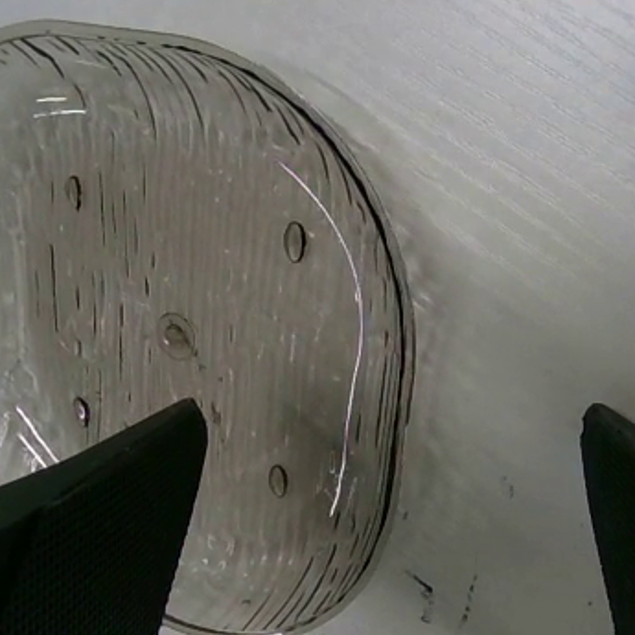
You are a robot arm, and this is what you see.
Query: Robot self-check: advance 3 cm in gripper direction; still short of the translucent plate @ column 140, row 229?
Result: yes
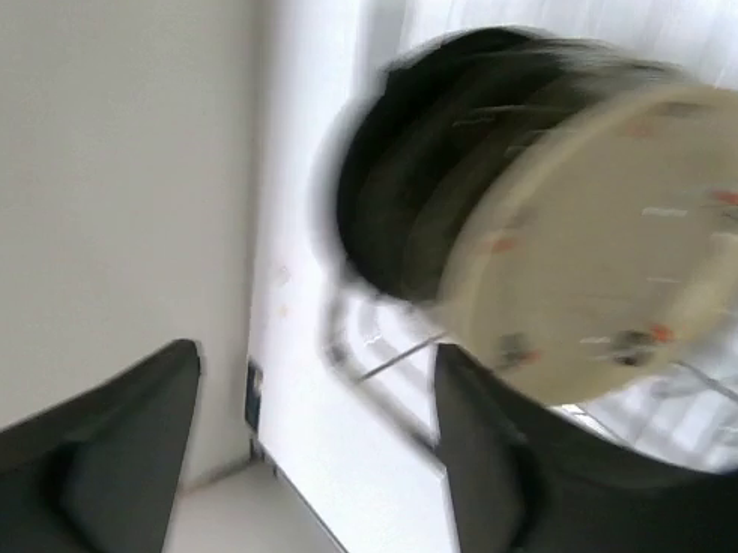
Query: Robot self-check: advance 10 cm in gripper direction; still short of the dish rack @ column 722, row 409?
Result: no
